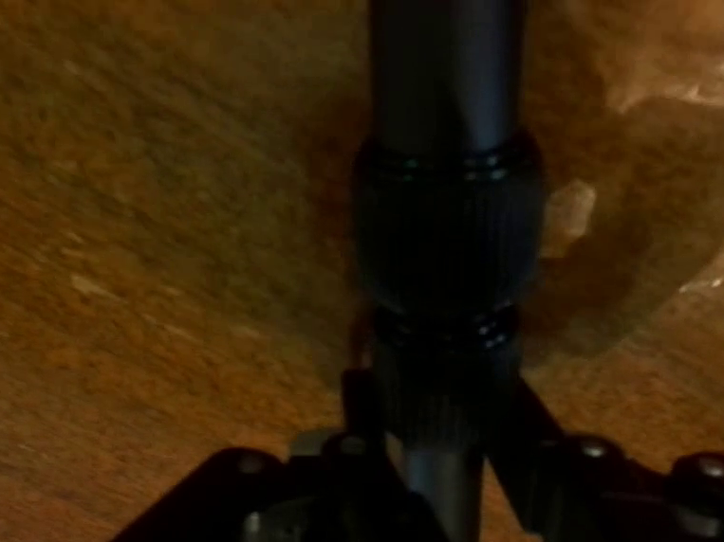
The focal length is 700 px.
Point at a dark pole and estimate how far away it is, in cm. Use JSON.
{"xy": [446, 188], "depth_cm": 11.9}
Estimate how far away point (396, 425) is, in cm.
14.9
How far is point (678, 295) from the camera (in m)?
0.151
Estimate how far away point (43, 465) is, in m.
0.222
